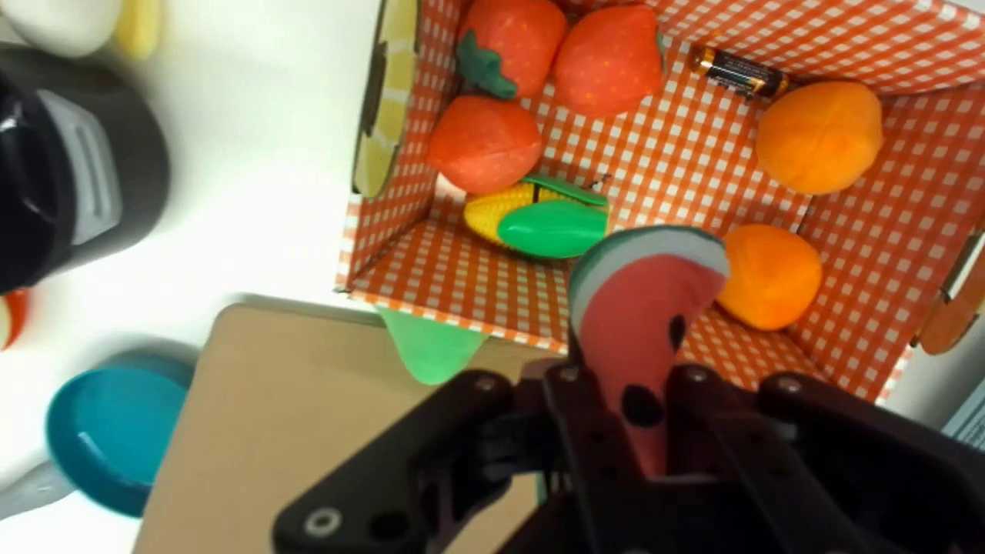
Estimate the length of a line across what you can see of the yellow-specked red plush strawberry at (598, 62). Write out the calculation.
Physical size ≈ 5.0 cm
Endpoints: (554, 66), (659, 57)
Size in the image = √((659 - 554)² + (66 - 57)²) = 105 px
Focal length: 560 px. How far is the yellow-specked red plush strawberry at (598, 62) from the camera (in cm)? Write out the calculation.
Distance = focal length · physical size / size in the image = 560 · 5.0 / 105 = 26.7 cm
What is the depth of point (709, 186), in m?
0.325
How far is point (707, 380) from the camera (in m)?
0.124
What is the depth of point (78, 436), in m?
0.372
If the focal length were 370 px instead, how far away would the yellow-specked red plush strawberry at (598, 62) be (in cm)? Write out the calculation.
Distance = focal length · physical size / size in the image = 370 · 5.0 / 105 = 17.6 cm
